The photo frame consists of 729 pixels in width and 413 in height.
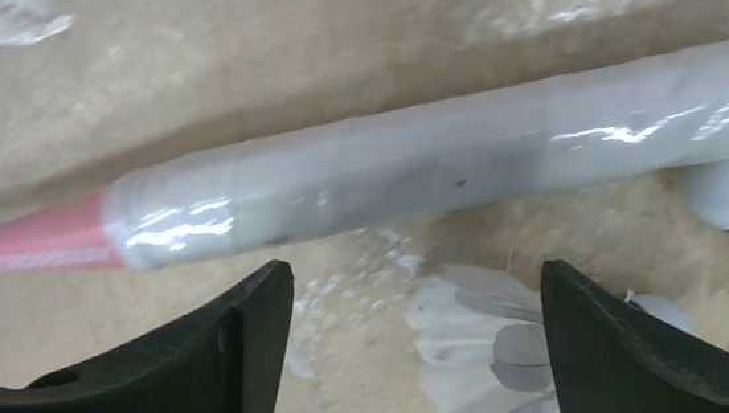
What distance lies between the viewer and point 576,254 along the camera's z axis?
174mm

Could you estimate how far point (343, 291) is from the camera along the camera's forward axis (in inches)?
7.18

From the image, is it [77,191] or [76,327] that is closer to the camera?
[77,191]

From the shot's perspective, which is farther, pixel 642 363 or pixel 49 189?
pixel 49 189

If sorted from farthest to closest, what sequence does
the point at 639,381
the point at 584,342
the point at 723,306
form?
the point at 723,306 → the point at 584,342 → the point at 639,381

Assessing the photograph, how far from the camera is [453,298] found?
18.3 centimetres

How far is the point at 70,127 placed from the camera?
0.161m

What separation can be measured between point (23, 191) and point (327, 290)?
0.090 metres

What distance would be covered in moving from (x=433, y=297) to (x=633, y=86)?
0.298 feet

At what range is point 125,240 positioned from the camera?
13.7cm

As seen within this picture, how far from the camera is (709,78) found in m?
0.116

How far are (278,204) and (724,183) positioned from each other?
11.0 cm

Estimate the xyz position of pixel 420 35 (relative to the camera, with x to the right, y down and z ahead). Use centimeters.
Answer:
(1.4, -4.4, 14.6)

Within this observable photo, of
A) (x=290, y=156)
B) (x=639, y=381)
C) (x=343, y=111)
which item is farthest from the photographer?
(x=343, y=111)

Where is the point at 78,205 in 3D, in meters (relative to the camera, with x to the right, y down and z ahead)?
(-0.066, 0.000, 0.140)

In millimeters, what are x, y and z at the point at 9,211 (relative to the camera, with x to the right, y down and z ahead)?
(-99, 1, 172)

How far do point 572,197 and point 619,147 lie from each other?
0.044 meters

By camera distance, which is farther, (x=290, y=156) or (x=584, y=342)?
(x=290, y=156)

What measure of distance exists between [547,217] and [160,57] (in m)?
0.115

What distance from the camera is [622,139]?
0.398 feet

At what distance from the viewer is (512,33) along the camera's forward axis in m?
0.144

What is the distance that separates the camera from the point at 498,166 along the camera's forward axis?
0.126m

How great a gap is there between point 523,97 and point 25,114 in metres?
0.128
